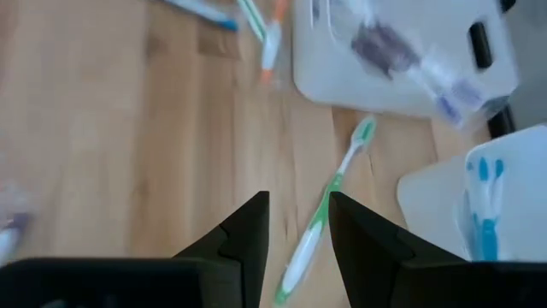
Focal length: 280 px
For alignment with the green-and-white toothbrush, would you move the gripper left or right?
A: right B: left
A
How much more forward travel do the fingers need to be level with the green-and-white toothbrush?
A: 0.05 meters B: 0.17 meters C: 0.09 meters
B
